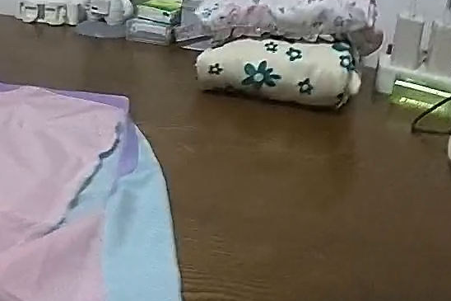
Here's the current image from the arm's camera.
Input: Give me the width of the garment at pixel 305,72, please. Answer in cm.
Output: 5.5 centimetres
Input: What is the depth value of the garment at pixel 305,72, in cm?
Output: 53.4 centimetres
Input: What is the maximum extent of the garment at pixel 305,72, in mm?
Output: 151 millimetres
